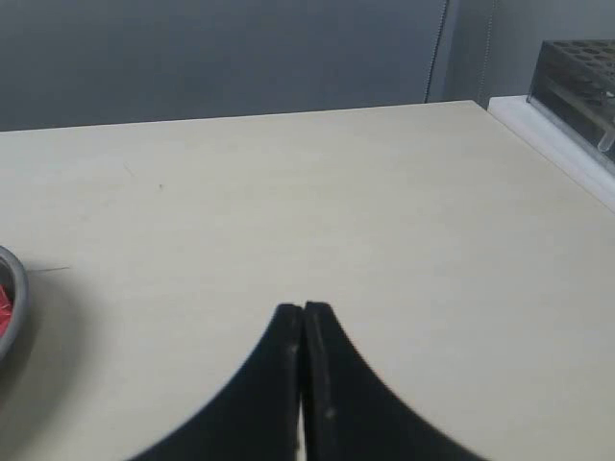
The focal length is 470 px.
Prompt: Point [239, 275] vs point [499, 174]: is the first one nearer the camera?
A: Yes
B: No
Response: A: Yes

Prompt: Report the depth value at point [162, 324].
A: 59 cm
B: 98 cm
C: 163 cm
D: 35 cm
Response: D: 35 cm

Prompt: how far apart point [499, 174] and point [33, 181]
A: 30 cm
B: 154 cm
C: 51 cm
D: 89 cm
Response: C: 51 cm

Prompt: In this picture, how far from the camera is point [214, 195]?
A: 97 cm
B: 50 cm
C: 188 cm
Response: B: 50 cm

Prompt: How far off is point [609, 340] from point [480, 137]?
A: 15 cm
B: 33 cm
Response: B: 33 cm

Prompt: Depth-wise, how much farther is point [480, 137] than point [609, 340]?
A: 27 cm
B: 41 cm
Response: A: 27 cm

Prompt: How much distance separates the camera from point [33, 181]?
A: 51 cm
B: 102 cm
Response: A: 51 cm

